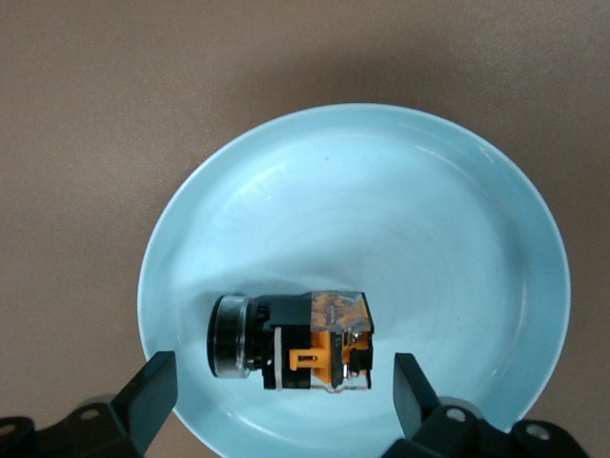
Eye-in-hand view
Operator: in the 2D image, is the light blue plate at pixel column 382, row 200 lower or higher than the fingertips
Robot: higher
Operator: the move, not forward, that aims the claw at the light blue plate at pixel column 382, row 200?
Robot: right by 1.7 in, then up by 3.0 in
